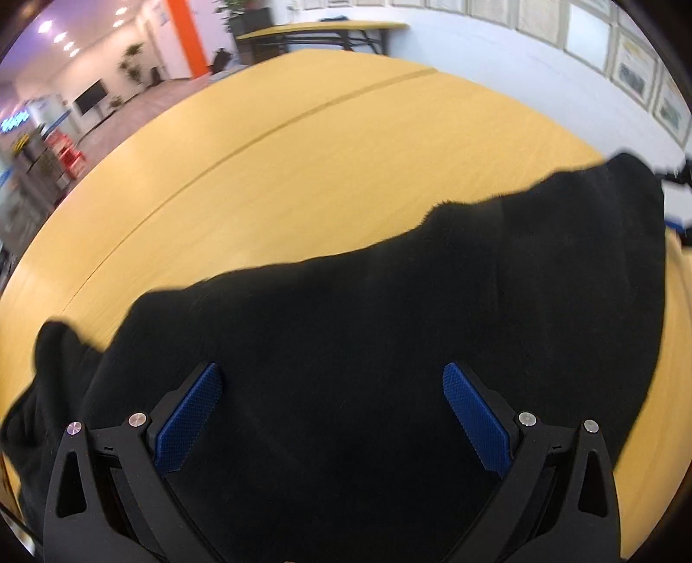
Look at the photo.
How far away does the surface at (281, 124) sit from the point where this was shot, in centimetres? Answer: about 24.2 cm
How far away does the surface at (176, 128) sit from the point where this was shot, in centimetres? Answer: about 29.9 cm
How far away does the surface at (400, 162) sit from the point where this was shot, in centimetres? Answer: about 19.1 cm
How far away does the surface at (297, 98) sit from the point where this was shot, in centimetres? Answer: about 27.8 cm
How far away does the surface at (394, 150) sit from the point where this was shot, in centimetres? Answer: about 19.9 cm
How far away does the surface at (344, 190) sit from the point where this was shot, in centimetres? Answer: about 18.1 cm
